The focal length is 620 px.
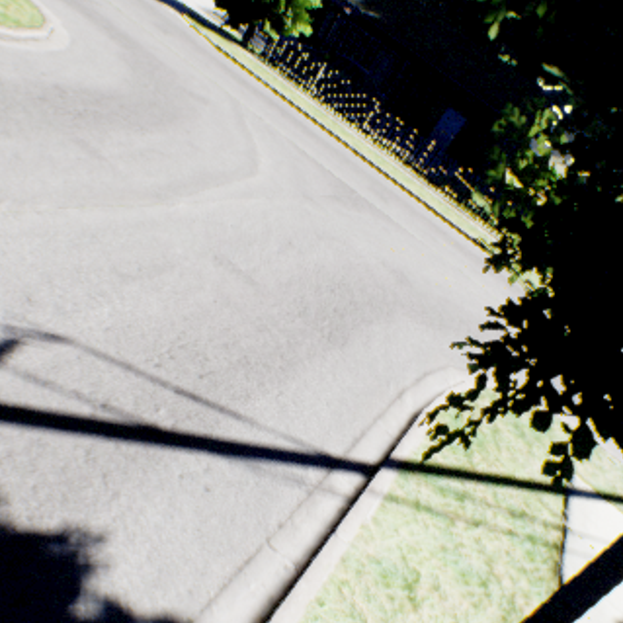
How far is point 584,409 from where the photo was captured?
2513 mm

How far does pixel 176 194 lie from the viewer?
911cm

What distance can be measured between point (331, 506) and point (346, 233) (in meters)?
7.66

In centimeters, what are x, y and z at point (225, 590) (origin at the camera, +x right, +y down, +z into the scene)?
(-56, 185, 402)

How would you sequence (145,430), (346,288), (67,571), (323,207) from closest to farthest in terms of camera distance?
(67,571), (145,430), (346,288), (323,207)

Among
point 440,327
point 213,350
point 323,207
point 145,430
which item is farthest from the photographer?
point 323,207

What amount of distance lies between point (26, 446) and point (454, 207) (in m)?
19.5

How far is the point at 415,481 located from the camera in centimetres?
614

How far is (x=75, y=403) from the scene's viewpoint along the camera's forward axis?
4678 mm

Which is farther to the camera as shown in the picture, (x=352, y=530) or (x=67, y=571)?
(x=352, y=530)

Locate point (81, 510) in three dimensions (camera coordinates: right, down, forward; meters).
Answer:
(-1.47, 1.28, 3.94)

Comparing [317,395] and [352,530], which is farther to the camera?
[317,395]

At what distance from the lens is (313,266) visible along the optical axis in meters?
9.76

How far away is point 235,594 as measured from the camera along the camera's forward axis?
404 centimetres

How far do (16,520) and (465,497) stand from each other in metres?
4.43

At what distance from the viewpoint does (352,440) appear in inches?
251

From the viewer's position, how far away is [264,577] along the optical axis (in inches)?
169

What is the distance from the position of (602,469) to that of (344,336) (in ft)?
15.1

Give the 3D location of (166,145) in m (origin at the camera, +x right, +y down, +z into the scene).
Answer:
(-2.37, -2.70, 10.58)

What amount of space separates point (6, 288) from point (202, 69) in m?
13.4

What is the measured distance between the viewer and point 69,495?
3987 millimetres

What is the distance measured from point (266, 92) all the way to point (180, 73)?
5.05 meters

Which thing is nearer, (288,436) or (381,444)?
(288,436)
